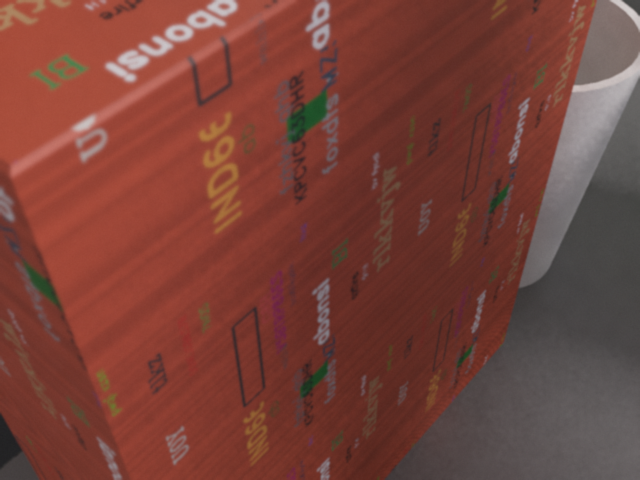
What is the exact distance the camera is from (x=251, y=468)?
0.608ft

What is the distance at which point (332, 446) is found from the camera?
0.222 meters

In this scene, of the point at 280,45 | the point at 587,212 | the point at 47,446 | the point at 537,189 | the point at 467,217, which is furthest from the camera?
the point at 587,212

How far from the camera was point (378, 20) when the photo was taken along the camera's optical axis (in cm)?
13.3

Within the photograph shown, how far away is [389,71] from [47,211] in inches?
2.75

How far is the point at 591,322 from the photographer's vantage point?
32.8 cm

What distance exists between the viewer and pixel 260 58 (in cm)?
11.4

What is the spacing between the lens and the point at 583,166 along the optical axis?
28.5cm

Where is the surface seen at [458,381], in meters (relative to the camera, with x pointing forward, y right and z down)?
(0.295, 0.050, 0.051)

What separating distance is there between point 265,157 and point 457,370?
178mm

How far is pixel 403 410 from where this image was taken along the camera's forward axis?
0.258 meters

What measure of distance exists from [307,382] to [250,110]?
85 millimetres

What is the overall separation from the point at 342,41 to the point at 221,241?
0.037m

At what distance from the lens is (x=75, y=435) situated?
0.515ft

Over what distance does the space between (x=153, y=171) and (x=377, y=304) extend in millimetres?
97

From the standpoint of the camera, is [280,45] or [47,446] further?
[47,446]

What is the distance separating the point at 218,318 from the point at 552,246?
0.214 meters

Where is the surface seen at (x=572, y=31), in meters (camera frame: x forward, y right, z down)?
(0.206, 0.063, -0.052)

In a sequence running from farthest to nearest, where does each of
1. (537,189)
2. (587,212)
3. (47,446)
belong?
(587,212)
(537,189)
(47,446)

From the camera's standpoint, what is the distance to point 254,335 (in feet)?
0.506

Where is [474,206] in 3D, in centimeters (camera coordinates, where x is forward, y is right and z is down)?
(21.4, 4.0, -0.9)

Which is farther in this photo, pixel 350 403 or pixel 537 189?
pixel 537 189
